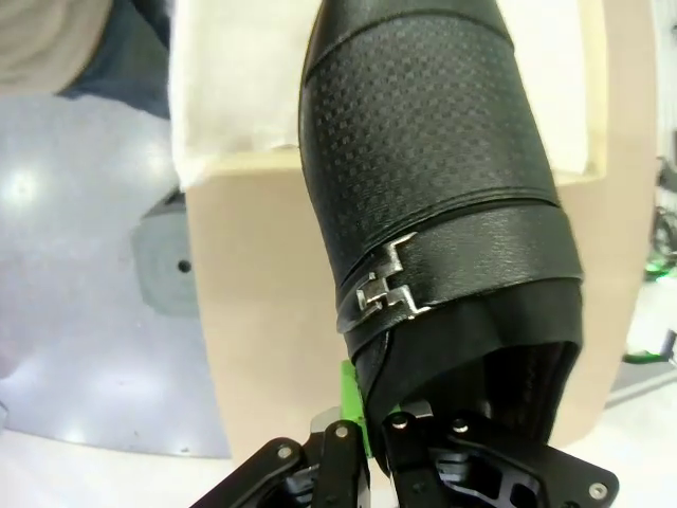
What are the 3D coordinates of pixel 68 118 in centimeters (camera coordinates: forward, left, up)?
(111.2, 101.7, 53.3)

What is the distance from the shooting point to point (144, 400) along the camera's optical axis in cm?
150.7

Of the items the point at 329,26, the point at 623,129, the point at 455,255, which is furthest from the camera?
the point at 623,129

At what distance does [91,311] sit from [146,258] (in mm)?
778

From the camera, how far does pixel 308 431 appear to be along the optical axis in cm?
45.7

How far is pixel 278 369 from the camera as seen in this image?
1.398 feet

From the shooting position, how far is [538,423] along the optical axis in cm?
10.9

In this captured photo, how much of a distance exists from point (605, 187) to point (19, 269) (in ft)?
6.37

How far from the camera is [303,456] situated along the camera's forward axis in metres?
0.10

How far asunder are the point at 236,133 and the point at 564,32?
35.3 cm

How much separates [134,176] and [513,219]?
139.9 cm

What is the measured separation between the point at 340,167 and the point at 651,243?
2.336ft

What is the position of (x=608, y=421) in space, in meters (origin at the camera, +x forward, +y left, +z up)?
(1.623, -1.488, -0.892)

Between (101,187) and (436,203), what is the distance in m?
1.46

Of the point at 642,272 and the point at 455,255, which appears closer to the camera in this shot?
the point at 455,255

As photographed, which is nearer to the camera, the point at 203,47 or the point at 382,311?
the point at 382,311

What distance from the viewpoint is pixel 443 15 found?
0.354ft

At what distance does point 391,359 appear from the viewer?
105 millimetres

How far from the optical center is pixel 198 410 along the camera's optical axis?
1.54 meters

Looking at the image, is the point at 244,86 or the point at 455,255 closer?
the point at 455,255

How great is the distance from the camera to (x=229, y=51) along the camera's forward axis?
0.25 m

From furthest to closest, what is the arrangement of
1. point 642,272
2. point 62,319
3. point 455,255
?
point 62,319, point 642,272, point 455,255

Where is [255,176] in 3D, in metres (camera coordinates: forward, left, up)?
(0.360, 0.082, 0.081)
